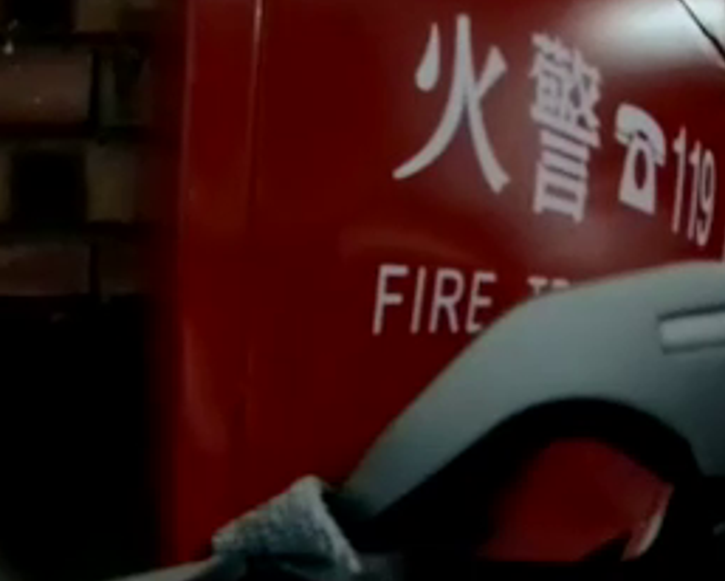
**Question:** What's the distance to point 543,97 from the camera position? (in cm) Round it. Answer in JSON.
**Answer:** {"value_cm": 14}

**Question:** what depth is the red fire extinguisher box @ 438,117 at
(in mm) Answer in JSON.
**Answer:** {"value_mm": 116}

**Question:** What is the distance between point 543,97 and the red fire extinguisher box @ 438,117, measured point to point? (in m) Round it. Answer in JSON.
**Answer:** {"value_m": 0.05}

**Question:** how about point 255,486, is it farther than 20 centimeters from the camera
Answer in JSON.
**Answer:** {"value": false}

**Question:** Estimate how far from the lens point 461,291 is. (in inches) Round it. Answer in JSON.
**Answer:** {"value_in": 5}

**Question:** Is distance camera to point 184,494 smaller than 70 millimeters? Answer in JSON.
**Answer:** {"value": false}

